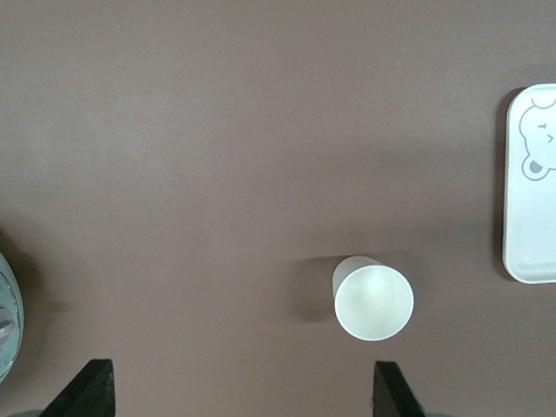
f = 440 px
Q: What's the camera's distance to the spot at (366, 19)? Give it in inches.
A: 18.6
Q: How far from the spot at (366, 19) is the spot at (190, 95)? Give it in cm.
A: 20.3
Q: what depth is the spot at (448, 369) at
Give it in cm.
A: 52.8
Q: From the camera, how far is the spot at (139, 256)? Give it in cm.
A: 50.0
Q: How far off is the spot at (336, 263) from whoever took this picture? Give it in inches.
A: 20.0
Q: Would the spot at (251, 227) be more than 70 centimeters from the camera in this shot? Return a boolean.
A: false
